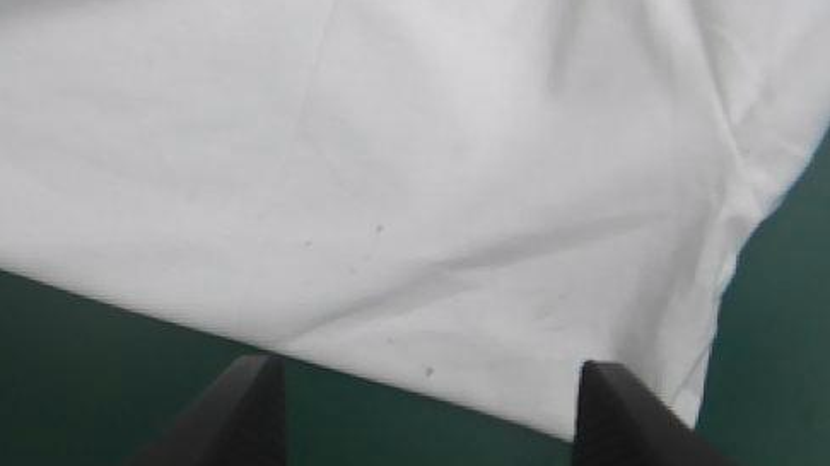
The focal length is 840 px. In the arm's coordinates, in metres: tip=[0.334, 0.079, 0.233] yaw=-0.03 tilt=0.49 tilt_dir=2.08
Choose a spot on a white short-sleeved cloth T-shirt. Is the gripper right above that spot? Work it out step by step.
White short-sleeved cloth T-shirt: at (434, 110)
Spot straight below the gripper: (546, 327)
Error right in the image ≈ -0.037 m
Error up in the image ≈ 0.070 m
Image right, in the arm's axes = (cos(yaw), sin(yaw)) = (cos(-0.03), sin(-0.03)) = (1.000, -0.030)
Image up, in the arm's axes = (-sin(yaw), cos(yaw)) = (0.030, 1.000)
Move = error right × image right + error up × image up = -0.037 × (1.000, -0.030) + 0.070 × (0.030, 1.000) = (-0.035, 0.071) m
Target = tip + move = (0.334, 0.079) + (-0.035, 0.071) = (0.299, 0.150) m
Length of the move = √((-0.035)² + 0.071²) = 0.079 m
Lined up (within 0.02 m)? 0.079 ≥ 0.02, so no
